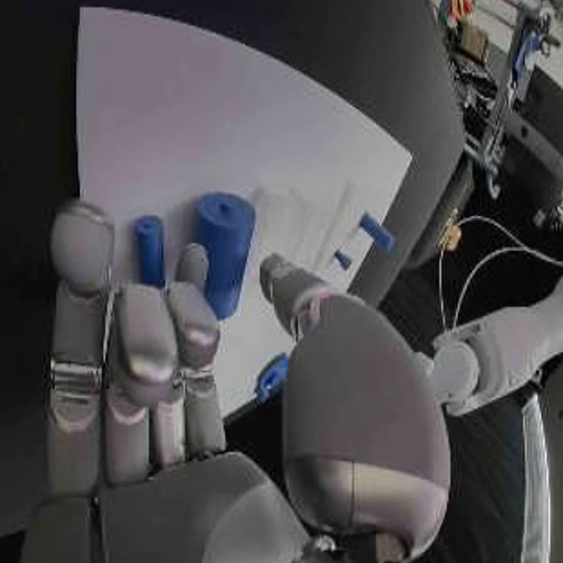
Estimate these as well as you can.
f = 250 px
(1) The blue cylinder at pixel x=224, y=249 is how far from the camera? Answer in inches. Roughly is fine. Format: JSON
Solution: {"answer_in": 5}
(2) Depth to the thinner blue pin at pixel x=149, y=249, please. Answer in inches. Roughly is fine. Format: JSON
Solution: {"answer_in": 4}
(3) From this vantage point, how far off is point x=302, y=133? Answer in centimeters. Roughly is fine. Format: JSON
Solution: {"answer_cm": 16}
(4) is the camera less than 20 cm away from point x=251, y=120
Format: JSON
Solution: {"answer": true}
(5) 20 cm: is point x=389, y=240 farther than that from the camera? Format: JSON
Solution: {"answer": true}
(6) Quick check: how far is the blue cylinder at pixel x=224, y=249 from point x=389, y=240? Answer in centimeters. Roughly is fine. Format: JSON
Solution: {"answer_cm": 21}
